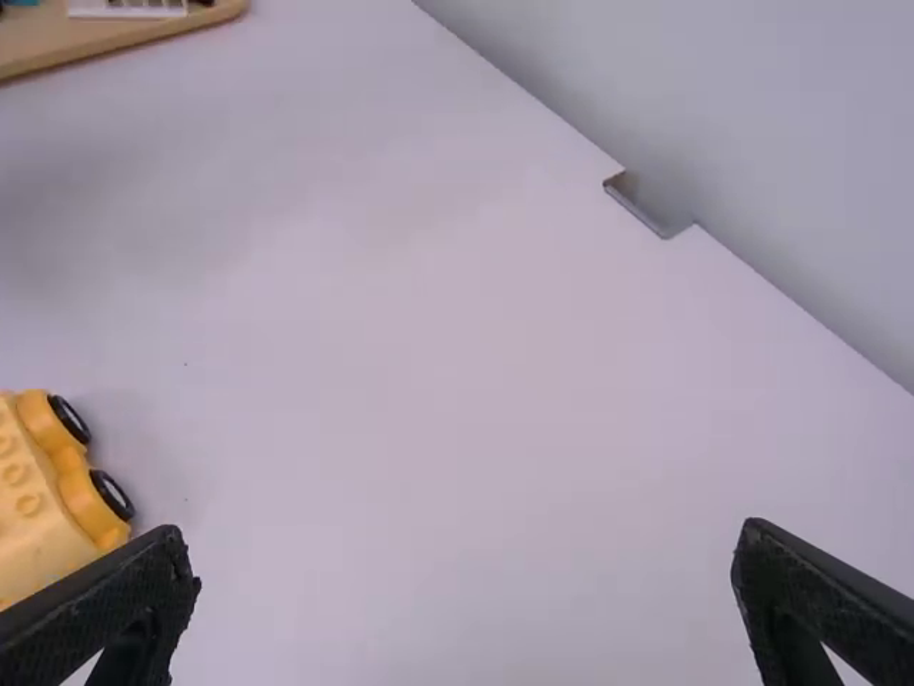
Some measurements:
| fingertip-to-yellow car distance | 20.4 cm |
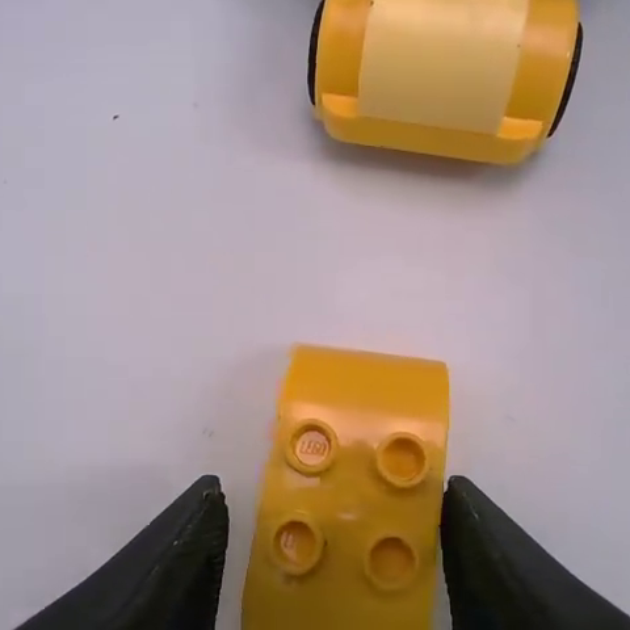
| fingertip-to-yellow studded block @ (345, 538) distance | 0.9 cm |
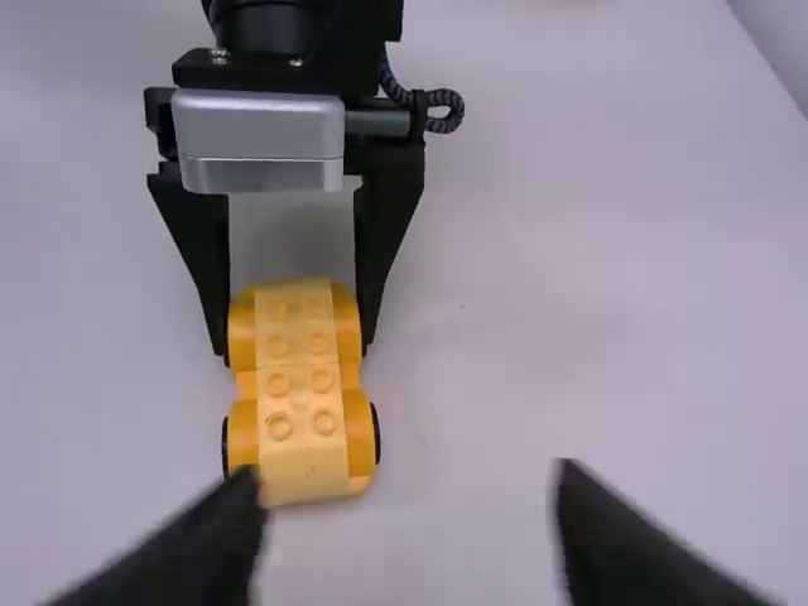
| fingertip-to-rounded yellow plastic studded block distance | 9.6 cm |
